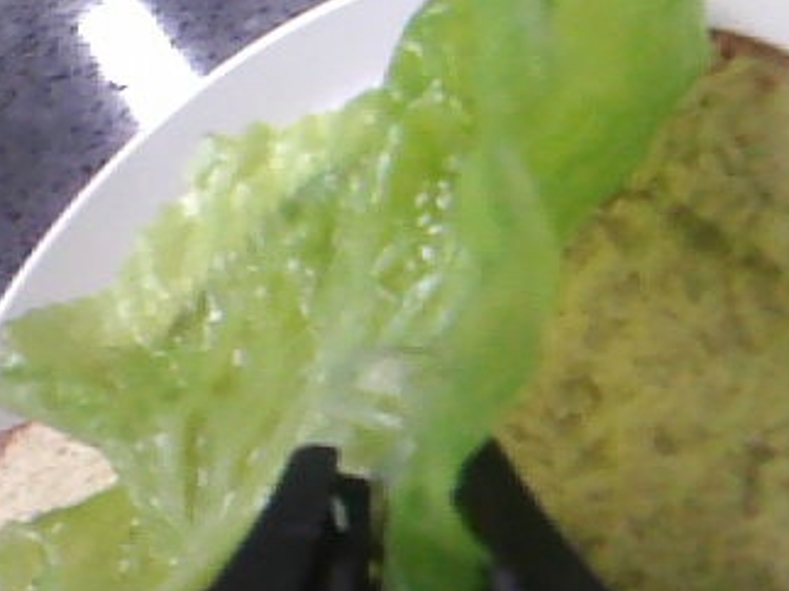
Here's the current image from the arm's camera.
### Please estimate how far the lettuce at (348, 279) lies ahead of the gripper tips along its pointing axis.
19 mm forward.

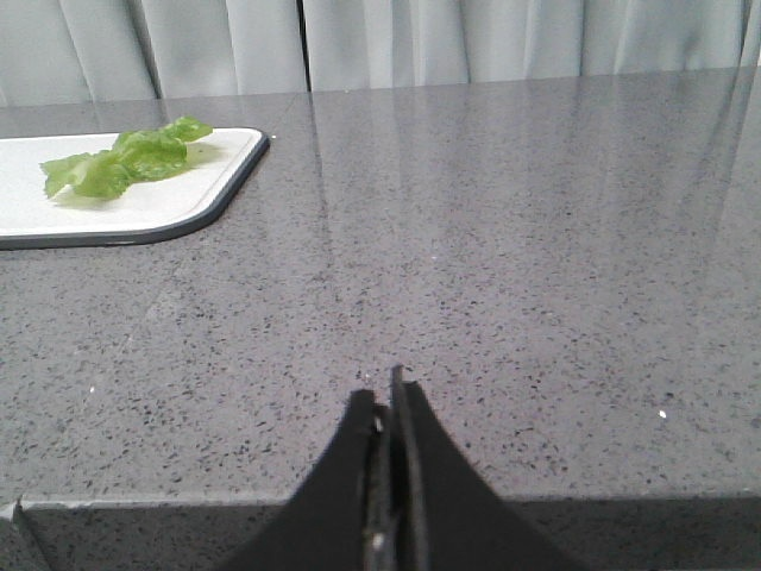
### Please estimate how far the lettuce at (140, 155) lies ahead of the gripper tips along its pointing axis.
369 mm forward.

